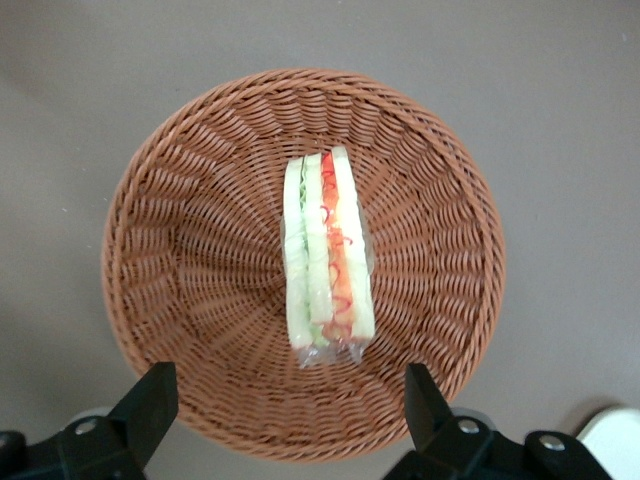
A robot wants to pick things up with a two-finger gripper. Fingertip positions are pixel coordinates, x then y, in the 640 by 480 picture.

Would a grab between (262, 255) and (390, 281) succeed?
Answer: Yes

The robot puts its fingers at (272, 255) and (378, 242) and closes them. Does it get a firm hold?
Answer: Yes

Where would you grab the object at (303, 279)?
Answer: [[266, 250], [383, 237]]

